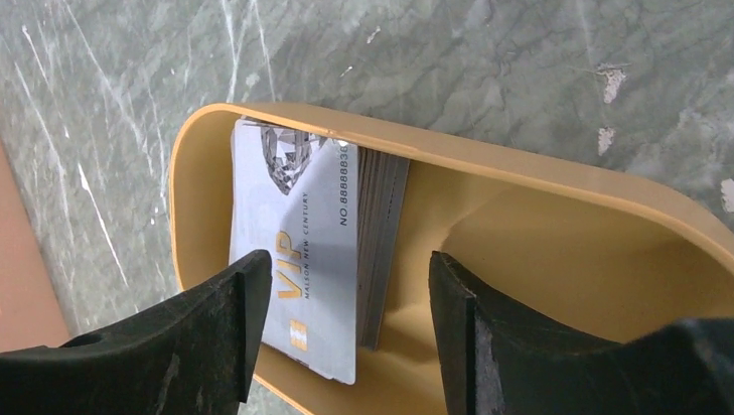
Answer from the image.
camera proximity the spot at pixel (x=222, y=413) vs the spot at pixel (x=511, y=203): spot at pixel (x=222, y=413)
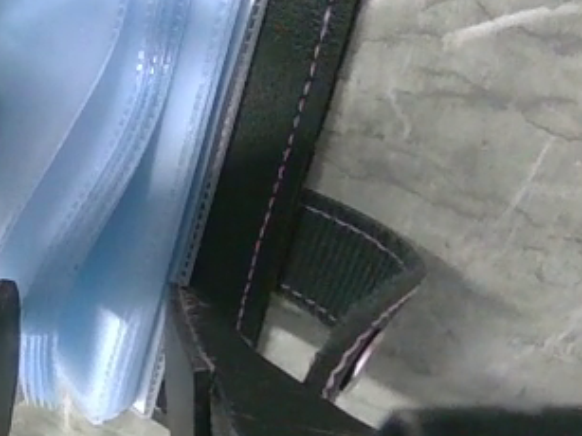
camera proximity the spot at pixel (x=54, y=378) vs the spot at pixel (x=556, y=304): spot at pixel (x=556, y=304)
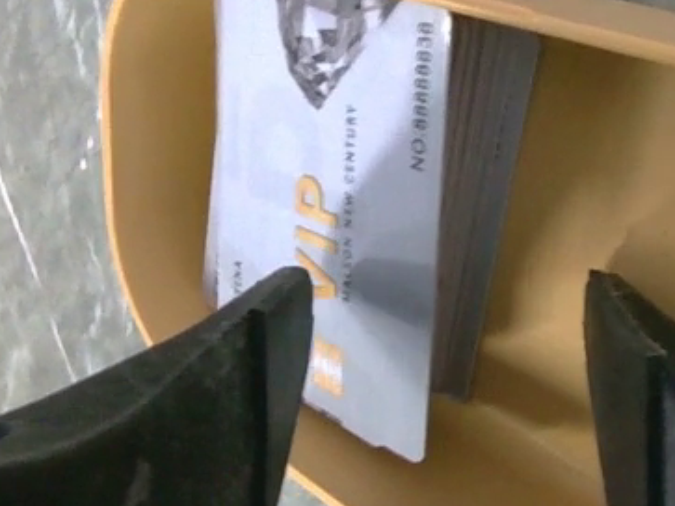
camera proximity the spot at pixel (x=646, y=38) vs the spot at pixel (x=266, y=125): spot at pixel (x=646, y=38)
